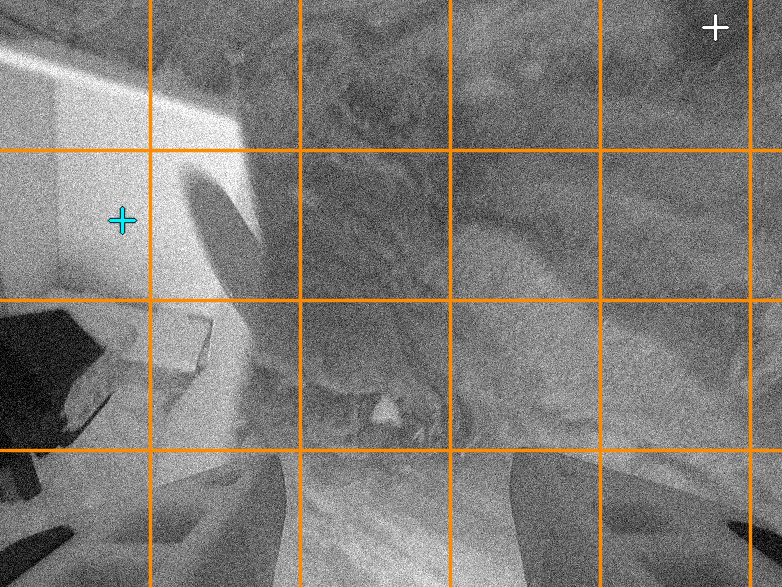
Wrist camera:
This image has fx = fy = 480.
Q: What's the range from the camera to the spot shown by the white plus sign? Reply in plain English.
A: From the look of it, the spot shown by the white plus sign is 231 mm from the camera.
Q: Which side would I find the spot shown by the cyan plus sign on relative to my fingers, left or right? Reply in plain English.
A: Relative to the gripper, the spot shown by the cyan plus sign is on the left.
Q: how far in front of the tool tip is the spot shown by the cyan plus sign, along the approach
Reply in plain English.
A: Measured along the approach axis, the fingertips are short of the spot shown by the cyan plus sign by 191 mm.
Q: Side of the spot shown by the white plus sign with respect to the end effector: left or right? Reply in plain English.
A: Aligning the TCP with the spot shown by the white plus sign requires a shift to the right.
